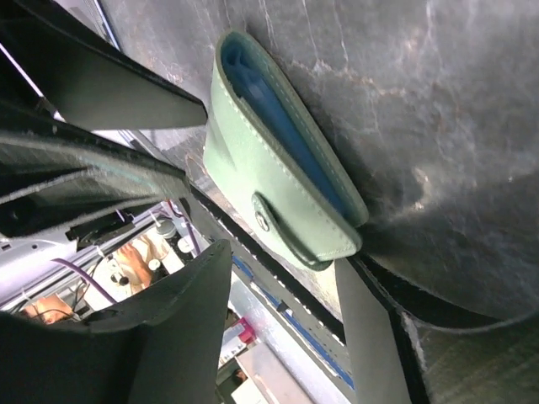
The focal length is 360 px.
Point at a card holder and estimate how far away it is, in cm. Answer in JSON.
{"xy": [274, 170], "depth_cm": 11.8}
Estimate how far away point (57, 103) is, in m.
0.173
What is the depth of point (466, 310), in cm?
10.1
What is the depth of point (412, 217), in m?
0.102
